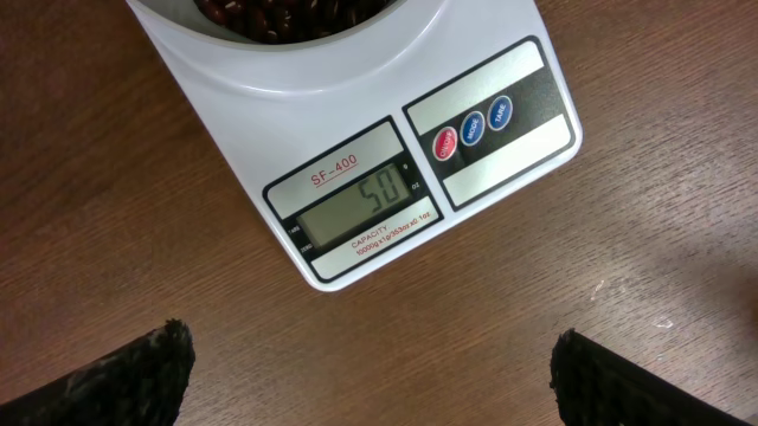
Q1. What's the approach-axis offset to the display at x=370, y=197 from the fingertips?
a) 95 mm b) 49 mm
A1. a

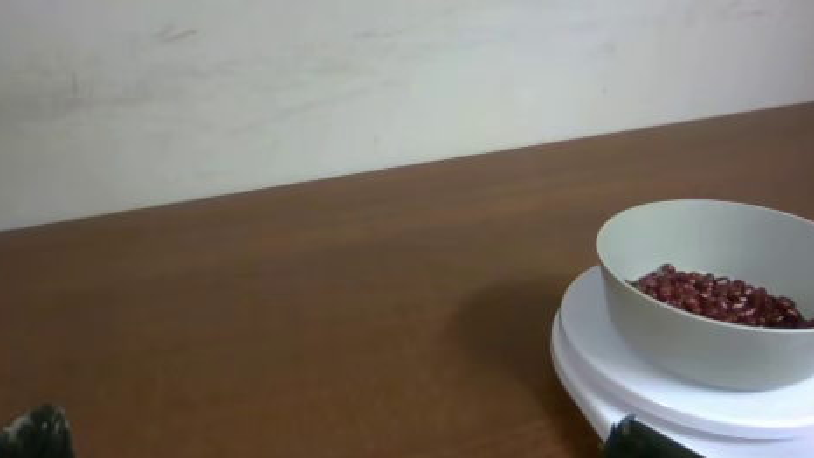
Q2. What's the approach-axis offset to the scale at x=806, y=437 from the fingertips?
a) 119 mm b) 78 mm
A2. a

